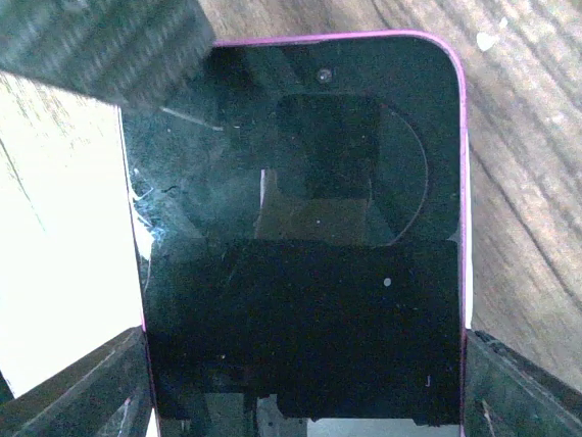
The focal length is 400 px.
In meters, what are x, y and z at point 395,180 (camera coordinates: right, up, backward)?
(0.021, 0.008, -0.081)

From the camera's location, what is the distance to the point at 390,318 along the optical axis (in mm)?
85

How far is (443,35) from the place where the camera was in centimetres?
12.2

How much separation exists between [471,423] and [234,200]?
2.78 inches

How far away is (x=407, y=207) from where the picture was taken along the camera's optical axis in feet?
0.267

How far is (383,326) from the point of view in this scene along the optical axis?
85 mm

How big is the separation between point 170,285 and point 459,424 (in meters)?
0.071

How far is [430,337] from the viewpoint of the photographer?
8.5cm

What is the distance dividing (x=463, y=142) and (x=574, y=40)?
0.073m

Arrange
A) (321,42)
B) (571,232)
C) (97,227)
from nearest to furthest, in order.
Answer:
(321,42) < (571,232) < (97,227)

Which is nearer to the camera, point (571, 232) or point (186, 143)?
point (186, 143)

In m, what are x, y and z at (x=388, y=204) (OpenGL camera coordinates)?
(0.020, 0.003, -0.082)

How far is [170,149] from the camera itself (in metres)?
0.083

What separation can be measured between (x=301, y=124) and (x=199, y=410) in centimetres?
6.7

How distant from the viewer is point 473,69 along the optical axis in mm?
121

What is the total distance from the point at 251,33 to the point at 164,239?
0.083m

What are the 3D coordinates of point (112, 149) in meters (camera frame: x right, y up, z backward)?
(-0.063, 0.024, -0.140)

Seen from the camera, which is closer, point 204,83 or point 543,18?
point 204,83

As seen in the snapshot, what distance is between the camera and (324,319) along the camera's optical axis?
85 millimetres

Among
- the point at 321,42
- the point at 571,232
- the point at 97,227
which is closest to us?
the point at 321,42

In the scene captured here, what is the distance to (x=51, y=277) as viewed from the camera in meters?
0.143

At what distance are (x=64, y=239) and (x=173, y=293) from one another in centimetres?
7.8

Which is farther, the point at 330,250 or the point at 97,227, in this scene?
the point at 97,227
